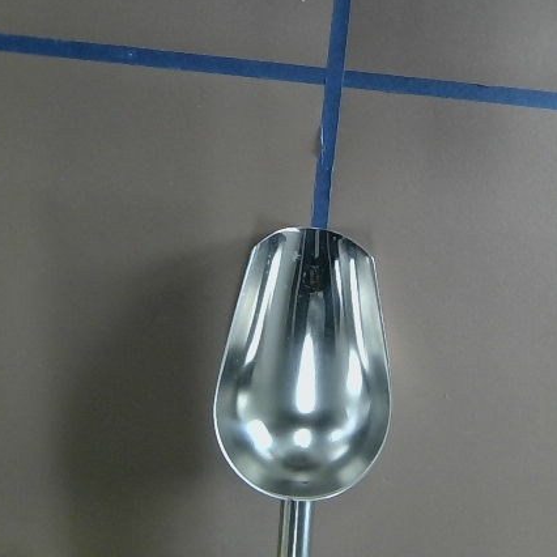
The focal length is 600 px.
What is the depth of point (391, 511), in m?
0.377
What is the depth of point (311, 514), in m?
0.347
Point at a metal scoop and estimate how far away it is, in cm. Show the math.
Pixel: (301, 407)
Opposite edges: (216, 392), (388, 392)
Size in the image = 388 - 216 = 172 px
True size ~ 9.7 cm
Depth = focal length * true size / size in the image = 600 * 9.7 / 172 = 33.8 cm
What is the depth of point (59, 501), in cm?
36.7
